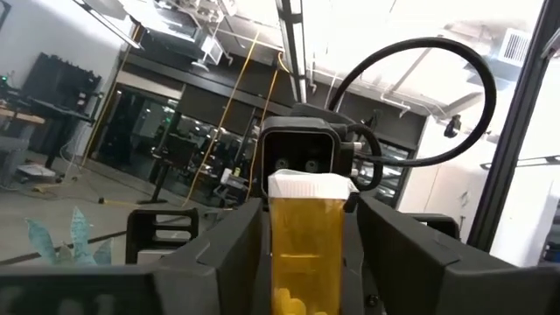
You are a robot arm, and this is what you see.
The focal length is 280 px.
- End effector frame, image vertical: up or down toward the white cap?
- Up.
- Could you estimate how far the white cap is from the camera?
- About 9.6 centimetres.
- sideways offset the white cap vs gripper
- 0.7 centimetres to the left.
